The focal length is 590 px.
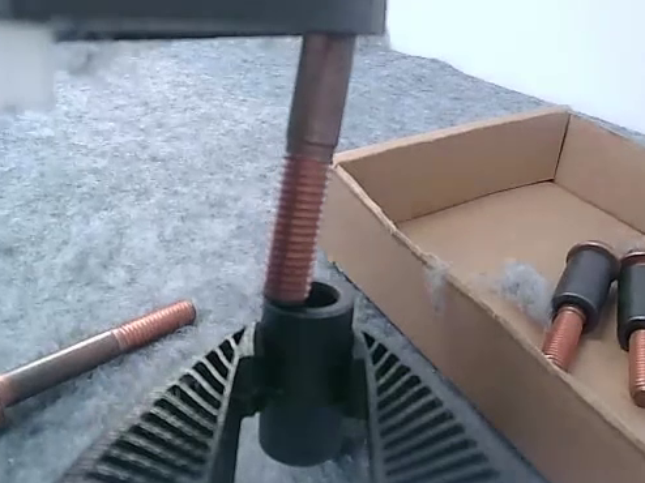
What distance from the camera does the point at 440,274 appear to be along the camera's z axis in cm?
17.2

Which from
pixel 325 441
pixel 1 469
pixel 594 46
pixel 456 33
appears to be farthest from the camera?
pixel 456 33

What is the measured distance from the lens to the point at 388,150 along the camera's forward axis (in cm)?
22.7

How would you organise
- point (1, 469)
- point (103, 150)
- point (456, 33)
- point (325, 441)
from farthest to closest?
1. point (456, 33)
2. point (103, 150)
3. point (1, 469)
4. point (325, 441)

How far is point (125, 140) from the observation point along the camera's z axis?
1.022ft

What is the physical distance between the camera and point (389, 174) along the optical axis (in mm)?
235

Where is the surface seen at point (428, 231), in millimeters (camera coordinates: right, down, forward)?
(46, -4, 256)

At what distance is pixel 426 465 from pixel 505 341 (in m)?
0.082

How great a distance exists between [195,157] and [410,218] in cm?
11.7

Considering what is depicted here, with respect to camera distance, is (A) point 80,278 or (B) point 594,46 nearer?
(A) point 80,278

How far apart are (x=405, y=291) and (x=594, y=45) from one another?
285 mm

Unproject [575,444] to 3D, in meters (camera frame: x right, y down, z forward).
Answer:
(0.064, 0.051, 0.149)

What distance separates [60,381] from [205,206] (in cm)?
10.8

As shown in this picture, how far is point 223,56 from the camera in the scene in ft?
1.416

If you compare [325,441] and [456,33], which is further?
[456,33]

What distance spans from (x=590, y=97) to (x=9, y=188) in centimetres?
35.5

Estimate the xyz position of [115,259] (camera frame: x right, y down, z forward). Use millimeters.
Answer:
(-79, 7, 230)

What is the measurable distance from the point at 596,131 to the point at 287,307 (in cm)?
22.8

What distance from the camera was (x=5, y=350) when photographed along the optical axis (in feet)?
0.621

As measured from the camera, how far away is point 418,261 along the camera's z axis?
0.180 meters

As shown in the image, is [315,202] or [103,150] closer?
[315,202]

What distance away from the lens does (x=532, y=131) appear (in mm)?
277

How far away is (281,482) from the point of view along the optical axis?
15.9cm
